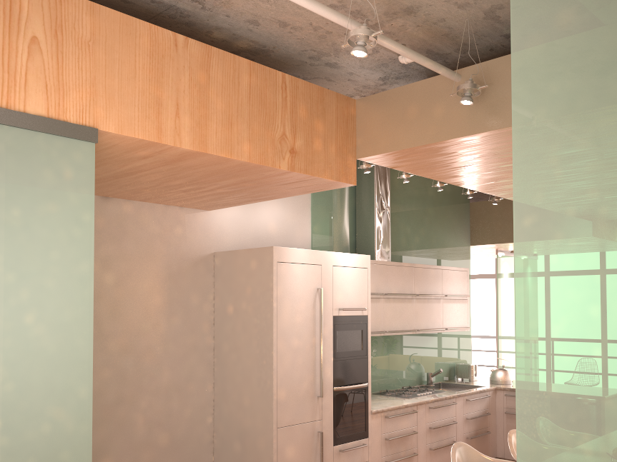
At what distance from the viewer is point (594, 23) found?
2.17 m

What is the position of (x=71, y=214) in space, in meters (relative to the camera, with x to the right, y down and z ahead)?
(-1.03, -0.07, 2.76)

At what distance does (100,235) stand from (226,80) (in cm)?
173

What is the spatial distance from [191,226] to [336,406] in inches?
75.2

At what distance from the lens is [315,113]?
13.0ft

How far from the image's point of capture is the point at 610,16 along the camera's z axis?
84.2 inches

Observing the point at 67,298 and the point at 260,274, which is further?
the point at 260,274

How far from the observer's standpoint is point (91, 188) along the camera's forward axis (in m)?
2.84

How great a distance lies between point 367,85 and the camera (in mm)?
4604

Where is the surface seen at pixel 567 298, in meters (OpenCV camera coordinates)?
(0.88, 0.23, 2.13)

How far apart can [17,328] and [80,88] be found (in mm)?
1087

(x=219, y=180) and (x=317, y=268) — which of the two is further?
(x=317, y=268)

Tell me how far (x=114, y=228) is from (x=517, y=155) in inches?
126

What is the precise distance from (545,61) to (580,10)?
0.19 m

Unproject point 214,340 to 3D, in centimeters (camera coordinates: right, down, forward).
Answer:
(-79, 92, 519)

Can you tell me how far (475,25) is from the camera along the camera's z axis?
3.66 metres

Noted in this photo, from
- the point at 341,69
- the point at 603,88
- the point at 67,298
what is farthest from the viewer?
the point at 341,69

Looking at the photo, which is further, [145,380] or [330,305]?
[330,305]

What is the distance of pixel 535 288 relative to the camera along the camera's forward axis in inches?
87.2

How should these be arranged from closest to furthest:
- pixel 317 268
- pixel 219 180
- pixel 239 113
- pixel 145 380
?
pixel 239 113 → pixel 219 180 → pixel 145 380 → pixel 317 268

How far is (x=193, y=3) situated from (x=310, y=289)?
241cm

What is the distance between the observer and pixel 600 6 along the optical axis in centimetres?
217

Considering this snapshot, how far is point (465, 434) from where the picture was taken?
6.57m
